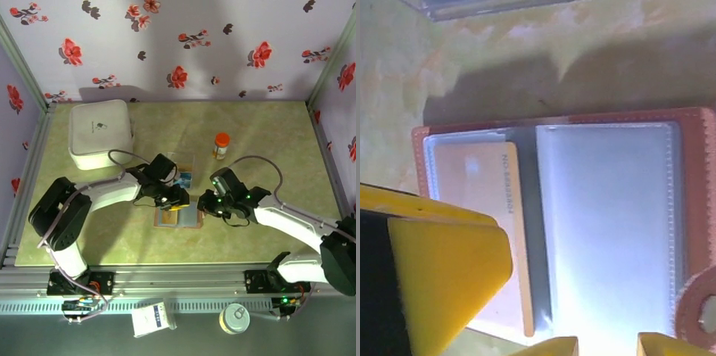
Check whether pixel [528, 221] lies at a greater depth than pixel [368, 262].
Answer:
yes
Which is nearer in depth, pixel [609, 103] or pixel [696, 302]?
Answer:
pixel [696, 302]
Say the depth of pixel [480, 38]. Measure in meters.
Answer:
0.204
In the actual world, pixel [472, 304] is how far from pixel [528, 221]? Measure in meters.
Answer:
0.073
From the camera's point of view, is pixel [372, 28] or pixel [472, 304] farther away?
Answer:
pixel [372, 28]
